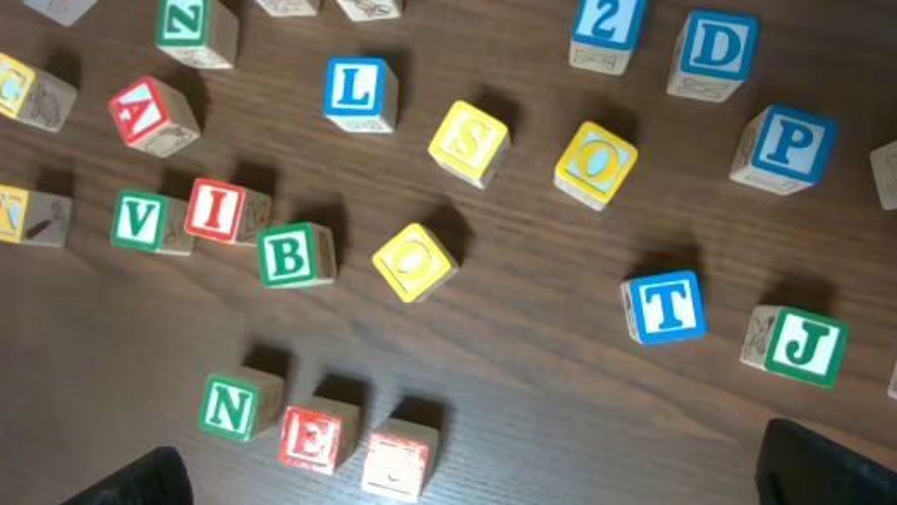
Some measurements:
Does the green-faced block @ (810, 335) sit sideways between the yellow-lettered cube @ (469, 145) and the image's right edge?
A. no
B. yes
B.
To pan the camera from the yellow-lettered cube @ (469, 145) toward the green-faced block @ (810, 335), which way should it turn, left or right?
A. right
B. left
A.
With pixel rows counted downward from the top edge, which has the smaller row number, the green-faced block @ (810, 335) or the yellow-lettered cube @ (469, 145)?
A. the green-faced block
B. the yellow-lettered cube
B.
